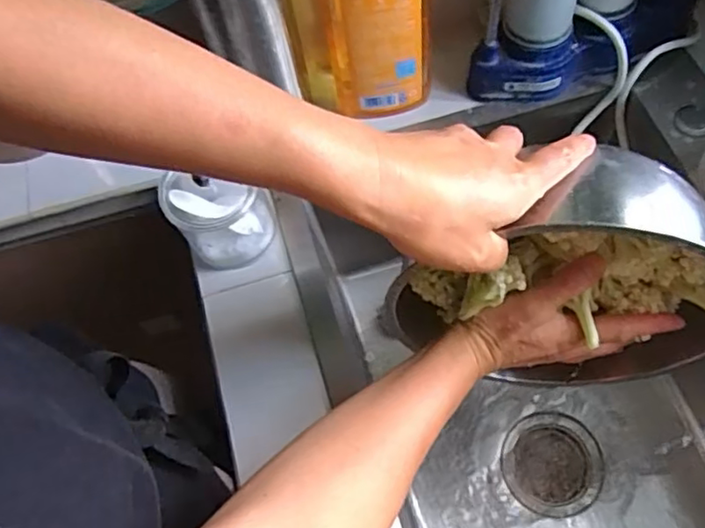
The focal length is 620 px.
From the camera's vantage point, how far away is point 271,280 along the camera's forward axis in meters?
0.562

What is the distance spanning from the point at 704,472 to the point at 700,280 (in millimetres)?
362

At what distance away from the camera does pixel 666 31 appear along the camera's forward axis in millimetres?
592

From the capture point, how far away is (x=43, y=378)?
12.68 inches

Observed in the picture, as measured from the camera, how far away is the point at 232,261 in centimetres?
56.2

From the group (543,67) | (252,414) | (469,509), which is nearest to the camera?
(252,414)

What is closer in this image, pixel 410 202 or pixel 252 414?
pixel 410 202

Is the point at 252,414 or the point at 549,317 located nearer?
the point at 549,317

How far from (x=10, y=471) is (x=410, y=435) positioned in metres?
0.197

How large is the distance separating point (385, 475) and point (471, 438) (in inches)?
14.43

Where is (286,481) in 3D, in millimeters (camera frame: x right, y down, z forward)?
(-33, 113, 327)

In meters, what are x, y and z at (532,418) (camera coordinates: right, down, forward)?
(0.206, 0.175, 0.687)

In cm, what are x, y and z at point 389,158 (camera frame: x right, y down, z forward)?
(1.8, -4.8, 28.5)

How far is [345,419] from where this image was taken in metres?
0.364

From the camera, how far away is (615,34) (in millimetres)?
585

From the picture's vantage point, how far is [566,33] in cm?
56.9

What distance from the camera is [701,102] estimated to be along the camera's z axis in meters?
0.590

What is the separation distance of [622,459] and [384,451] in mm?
426

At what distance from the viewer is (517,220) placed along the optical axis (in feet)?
1.057

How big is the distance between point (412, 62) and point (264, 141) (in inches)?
13.50

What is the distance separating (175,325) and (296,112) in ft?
2.320

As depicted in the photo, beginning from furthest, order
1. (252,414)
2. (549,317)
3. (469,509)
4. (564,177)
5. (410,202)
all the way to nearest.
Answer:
(469,509) → (252,414) → (549,317) → (564,177) → (410,202)
